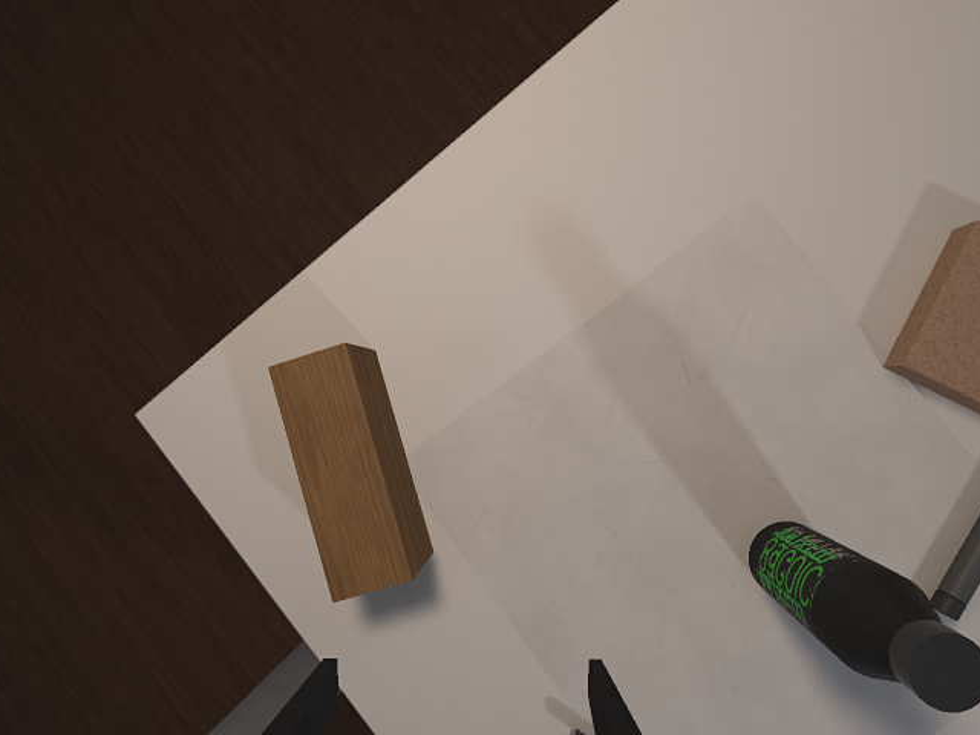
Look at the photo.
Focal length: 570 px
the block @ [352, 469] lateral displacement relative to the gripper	7.8 cm left
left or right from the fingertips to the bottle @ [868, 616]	right
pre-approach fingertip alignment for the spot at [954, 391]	28.5 cm right, 4.9 cm up
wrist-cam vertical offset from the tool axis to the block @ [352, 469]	0.5 cm up
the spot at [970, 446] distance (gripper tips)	37.6 cm
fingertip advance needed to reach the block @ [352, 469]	18.5 cm
